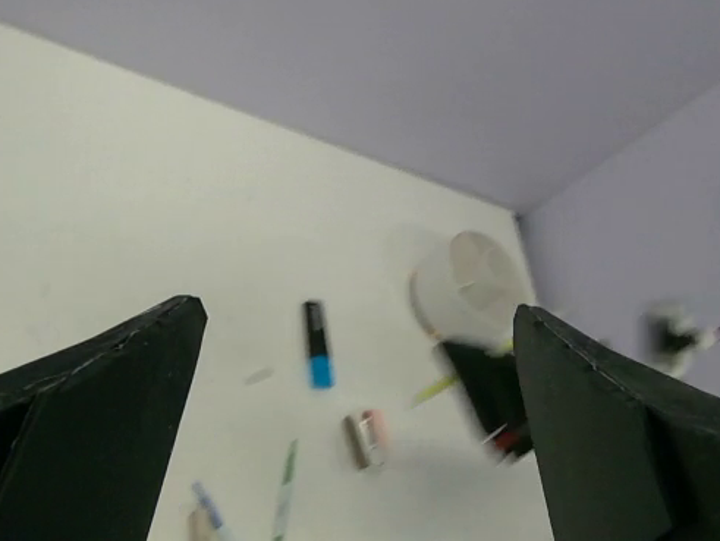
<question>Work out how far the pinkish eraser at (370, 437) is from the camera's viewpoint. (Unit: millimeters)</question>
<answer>638 mm</answer>
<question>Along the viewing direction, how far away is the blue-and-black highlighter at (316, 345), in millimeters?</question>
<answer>667 mm</answer>
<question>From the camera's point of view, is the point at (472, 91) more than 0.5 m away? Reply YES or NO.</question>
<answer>YES</answer>
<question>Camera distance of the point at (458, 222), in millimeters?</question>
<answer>954 mm</answer>
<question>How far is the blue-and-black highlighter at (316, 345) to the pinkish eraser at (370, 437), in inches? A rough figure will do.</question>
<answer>5 in</answer>
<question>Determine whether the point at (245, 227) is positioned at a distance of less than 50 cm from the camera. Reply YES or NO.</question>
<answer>NO</answer>
